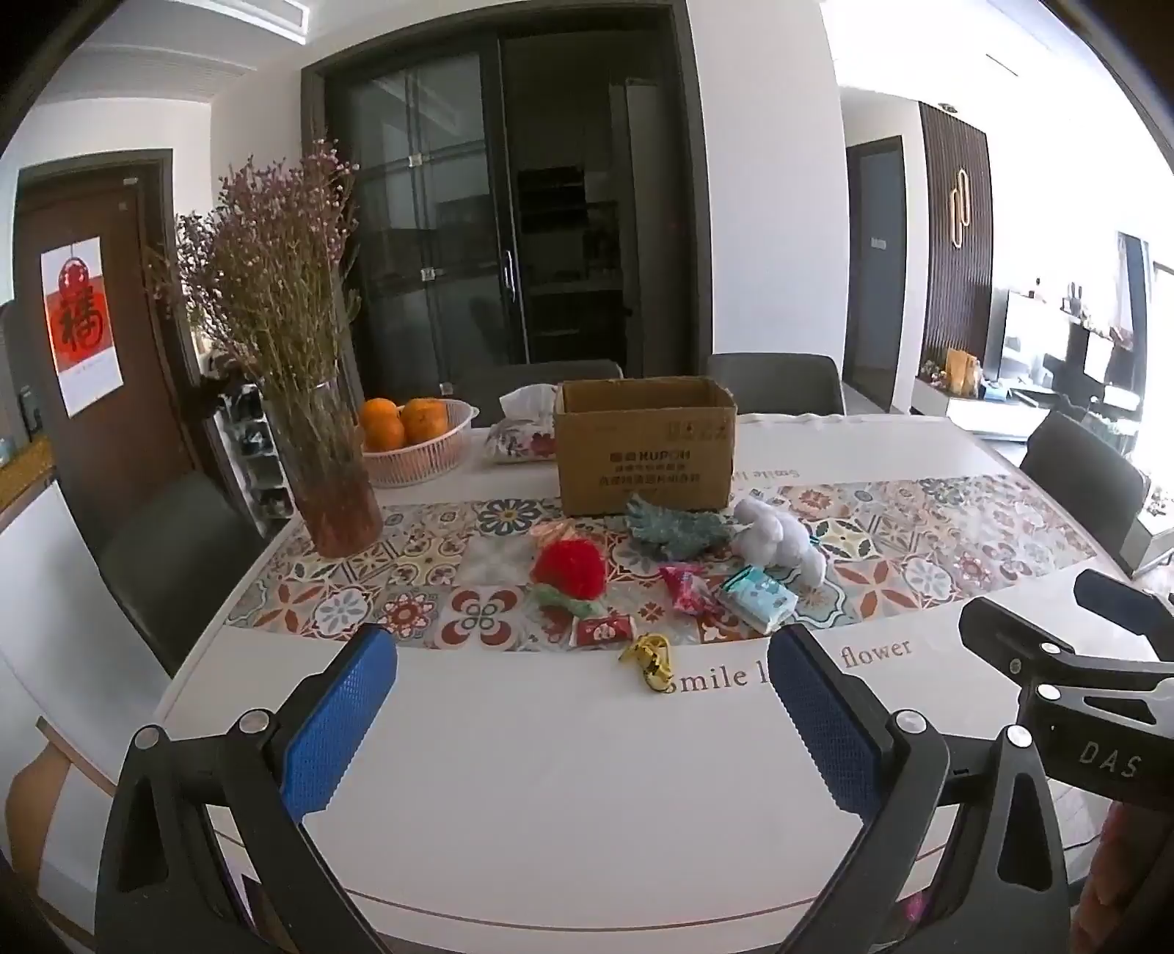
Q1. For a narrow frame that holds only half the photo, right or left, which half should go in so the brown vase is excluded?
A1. right

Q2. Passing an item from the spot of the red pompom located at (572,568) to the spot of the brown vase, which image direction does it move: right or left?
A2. left

